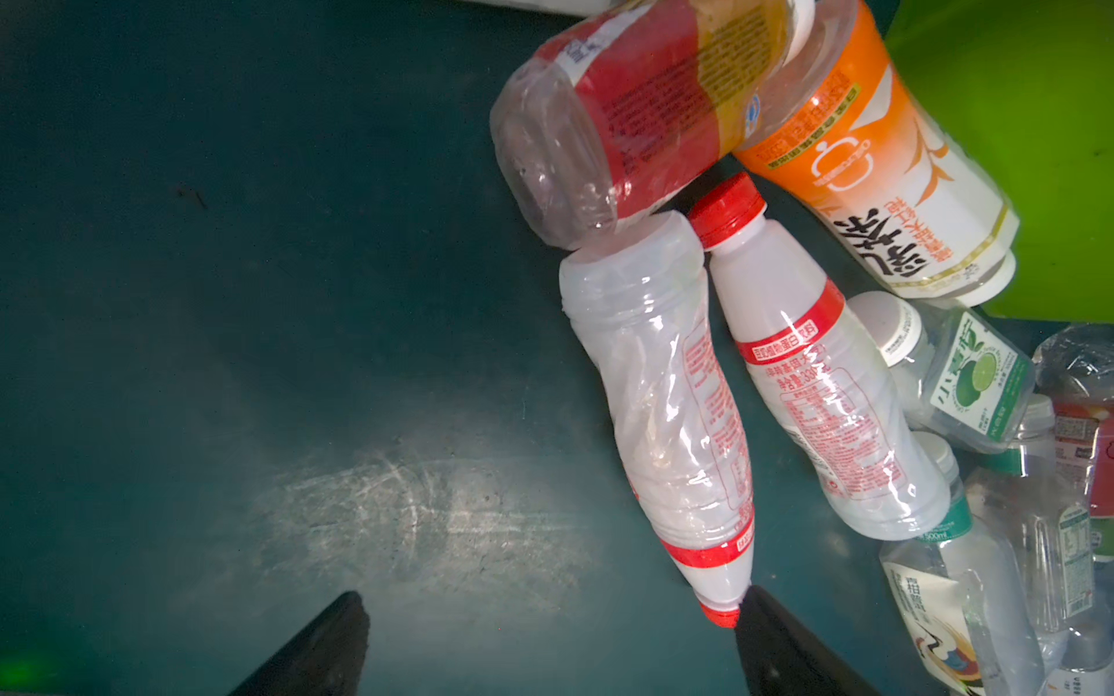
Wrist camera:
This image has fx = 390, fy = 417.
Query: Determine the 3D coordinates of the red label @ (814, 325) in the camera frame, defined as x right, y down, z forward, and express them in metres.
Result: (0.113, -0.021, 0.166)
